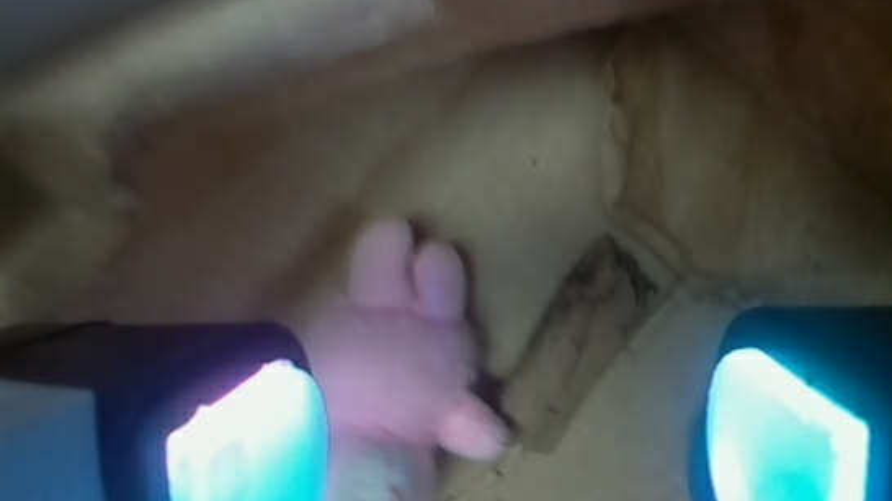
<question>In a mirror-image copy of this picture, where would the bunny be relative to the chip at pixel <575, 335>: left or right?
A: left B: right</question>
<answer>B</answer>
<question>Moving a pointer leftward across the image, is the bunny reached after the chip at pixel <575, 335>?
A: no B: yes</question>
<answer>B</answer>
